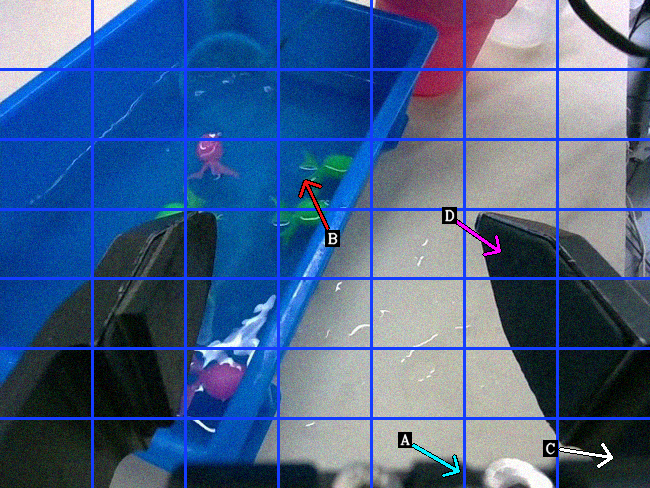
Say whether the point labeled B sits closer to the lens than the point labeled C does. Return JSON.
{"result": false}
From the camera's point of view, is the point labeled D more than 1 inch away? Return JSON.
{"result": true}
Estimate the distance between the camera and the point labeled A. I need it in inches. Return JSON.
{"result_in": 1.8}
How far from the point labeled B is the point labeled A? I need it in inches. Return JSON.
{"result_in": 9.4}
